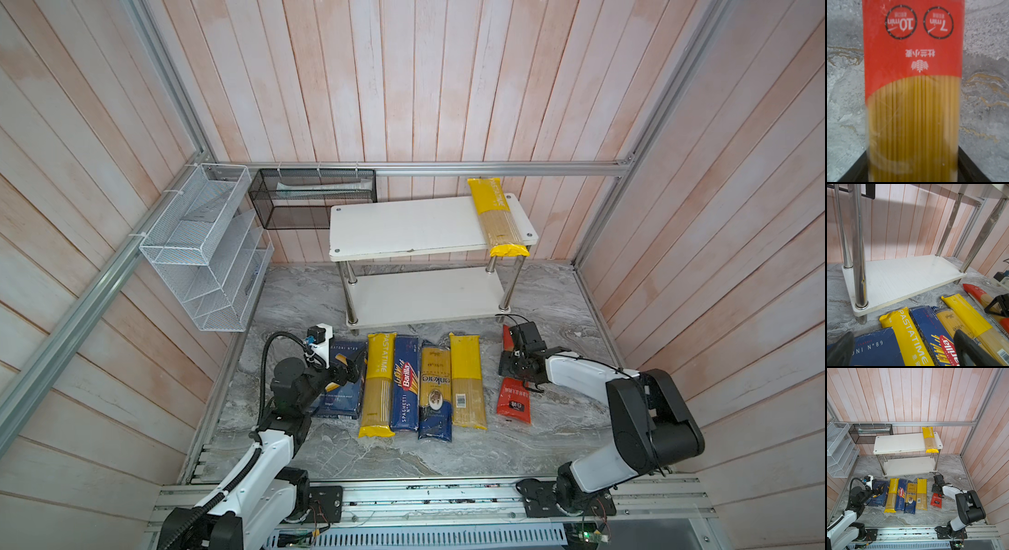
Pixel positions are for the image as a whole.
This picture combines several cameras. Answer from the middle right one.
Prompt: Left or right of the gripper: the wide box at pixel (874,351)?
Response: Should be left.

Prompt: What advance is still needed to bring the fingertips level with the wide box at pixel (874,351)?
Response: 4.3 centimetres from the fingertips.

